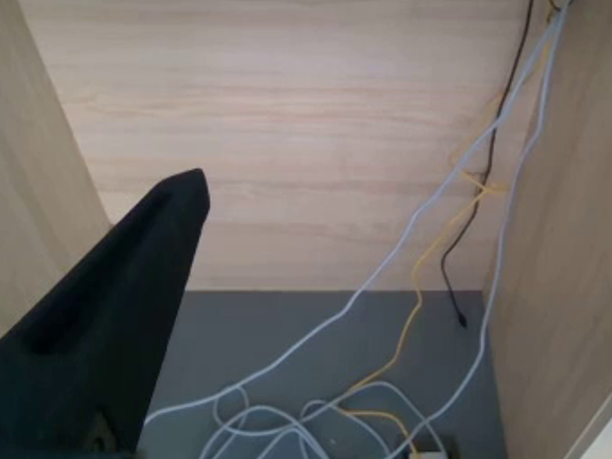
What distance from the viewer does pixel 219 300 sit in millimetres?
1253

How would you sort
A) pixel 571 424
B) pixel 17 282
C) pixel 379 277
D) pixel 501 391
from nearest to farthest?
1. pixel 571 424
2. pixel 17 282
3. pixel 501 391
4. pixel 379 277

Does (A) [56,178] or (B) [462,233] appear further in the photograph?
(B) [462,233]

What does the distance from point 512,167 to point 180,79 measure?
53.2 cm

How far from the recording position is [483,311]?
1176mm

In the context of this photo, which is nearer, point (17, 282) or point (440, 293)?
point (17, 282)

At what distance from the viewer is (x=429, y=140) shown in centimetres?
94.7

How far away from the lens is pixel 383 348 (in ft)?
3.798

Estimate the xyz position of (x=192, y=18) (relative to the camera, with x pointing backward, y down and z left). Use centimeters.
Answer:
(-83.6, -28.4, 14.9)

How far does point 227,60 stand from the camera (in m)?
0.877

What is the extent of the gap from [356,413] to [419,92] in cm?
57.8

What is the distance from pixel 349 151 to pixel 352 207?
12.7cm

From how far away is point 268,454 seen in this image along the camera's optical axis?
106.8 centimetres

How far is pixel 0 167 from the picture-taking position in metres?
0.819

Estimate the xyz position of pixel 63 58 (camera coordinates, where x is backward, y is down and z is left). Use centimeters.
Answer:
(-90.0, -24.2, 33.5)

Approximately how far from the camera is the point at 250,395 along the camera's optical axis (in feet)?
3.706

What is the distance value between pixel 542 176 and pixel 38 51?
2.398 ft

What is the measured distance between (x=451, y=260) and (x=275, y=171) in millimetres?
381

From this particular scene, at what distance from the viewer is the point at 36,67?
88.9cm

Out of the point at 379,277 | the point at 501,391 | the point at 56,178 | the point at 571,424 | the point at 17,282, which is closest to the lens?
the point at 571,424

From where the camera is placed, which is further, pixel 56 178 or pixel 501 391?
pixel 501 391

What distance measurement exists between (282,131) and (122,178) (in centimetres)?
29.3

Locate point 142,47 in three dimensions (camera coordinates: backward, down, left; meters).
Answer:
(-0.876, -0.254, 0.223)
